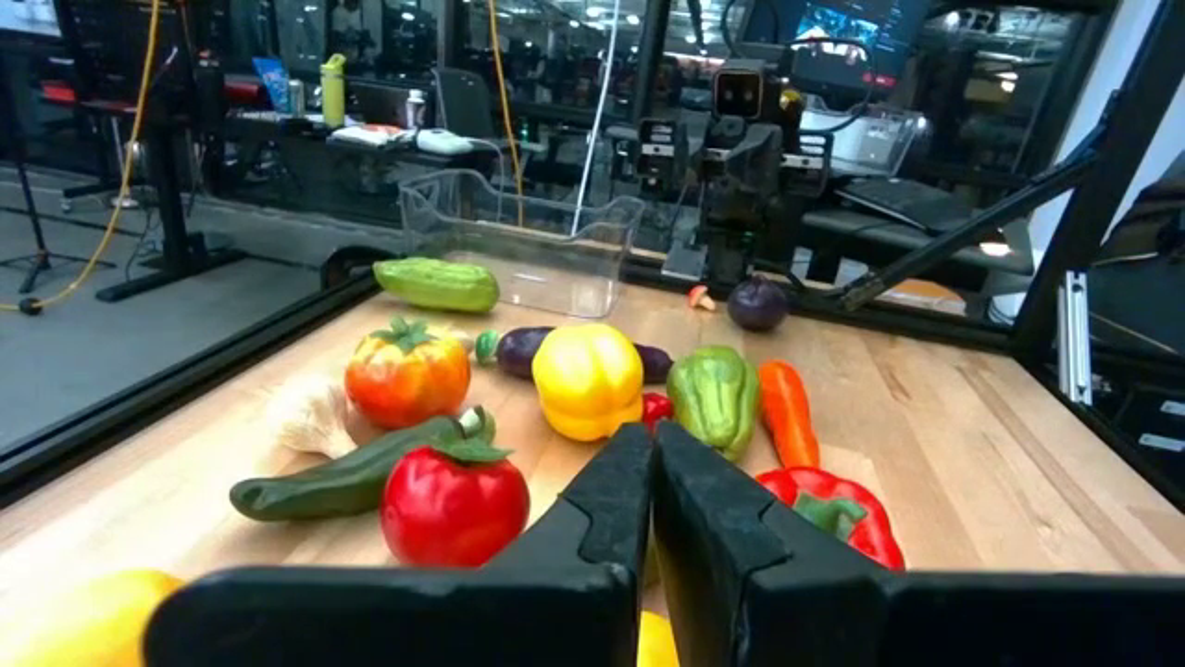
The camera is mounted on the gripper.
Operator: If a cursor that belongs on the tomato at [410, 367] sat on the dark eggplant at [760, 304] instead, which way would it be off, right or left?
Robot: right
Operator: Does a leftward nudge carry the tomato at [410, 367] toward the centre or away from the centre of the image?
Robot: away from the centre
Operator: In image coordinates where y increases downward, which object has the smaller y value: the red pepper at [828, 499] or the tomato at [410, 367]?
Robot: the tomato
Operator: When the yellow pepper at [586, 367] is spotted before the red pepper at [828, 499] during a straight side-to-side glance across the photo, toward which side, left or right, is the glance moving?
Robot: right
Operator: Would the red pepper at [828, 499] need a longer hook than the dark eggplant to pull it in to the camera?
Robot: no
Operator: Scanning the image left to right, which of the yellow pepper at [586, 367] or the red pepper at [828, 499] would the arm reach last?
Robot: the red pepper
